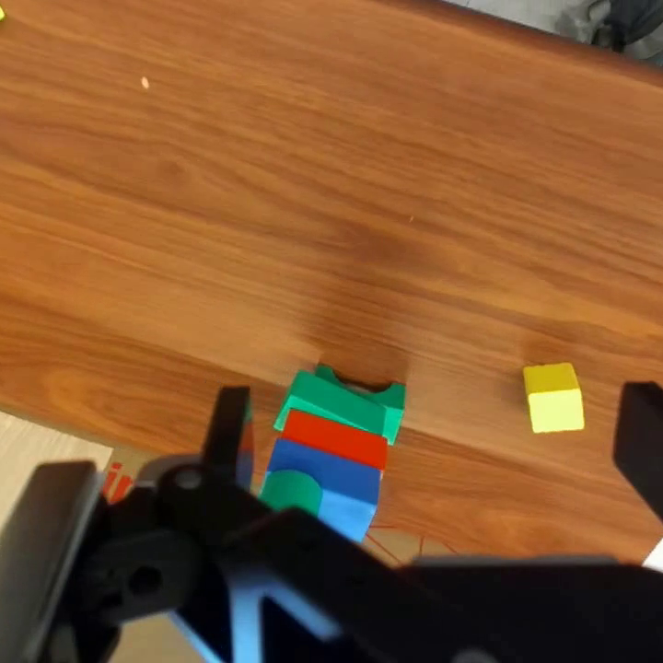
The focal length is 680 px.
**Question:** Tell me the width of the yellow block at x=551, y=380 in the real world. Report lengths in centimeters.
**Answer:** 3.0 cm

